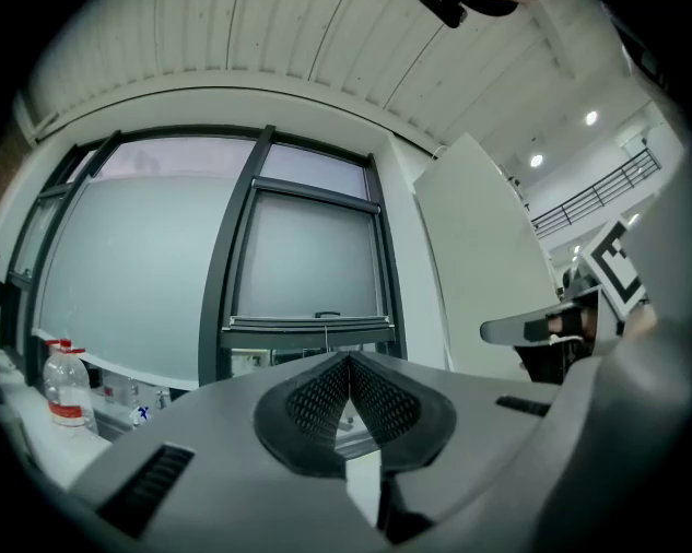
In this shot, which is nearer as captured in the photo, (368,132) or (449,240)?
(449,240)

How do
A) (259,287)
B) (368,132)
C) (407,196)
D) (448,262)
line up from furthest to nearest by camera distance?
(368,132) → (407,196) → (259,287) → (448,262)

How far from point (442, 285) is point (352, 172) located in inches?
50.00

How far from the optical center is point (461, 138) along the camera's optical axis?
552 mm

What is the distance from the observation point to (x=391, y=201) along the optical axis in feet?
3.509

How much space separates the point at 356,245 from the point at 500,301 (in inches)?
32.42

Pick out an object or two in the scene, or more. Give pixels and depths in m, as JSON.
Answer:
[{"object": "bar", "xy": [312, 324], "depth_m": 0.722}]

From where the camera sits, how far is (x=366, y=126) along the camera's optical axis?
1.085 meters

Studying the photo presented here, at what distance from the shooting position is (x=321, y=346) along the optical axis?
2.331 feet

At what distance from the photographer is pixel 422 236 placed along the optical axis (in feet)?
2.611

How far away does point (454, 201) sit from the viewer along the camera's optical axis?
0.620m

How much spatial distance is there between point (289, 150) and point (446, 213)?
4.302ft

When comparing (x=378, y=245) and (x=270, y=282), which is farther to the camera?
(x=378, y=245)

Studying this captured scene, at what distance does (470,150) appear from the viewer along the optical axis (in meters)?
0.522

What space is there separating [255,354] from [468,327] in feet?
2.991

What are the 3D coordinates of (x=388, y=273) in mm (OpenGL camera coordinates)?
(258, 17, -979)

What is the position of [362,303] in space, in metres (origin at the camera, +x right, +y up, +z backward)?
(0.095, -0.155, -0.942)

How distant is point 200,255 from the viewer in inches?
25.82
